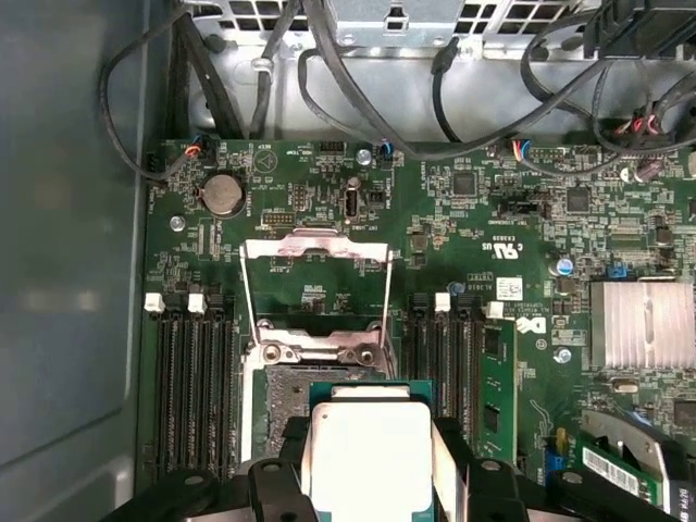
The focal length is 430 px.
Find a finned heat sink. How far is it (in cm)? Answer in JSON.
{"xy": [642, 320], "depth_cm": 20.3}
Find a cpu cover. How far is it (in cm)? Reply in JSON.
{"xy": [317, 248], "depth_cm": 21.7}
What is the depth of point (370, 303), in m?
0.216
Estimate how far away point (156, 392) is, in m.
0.211
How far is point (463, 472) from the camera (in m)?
0.112
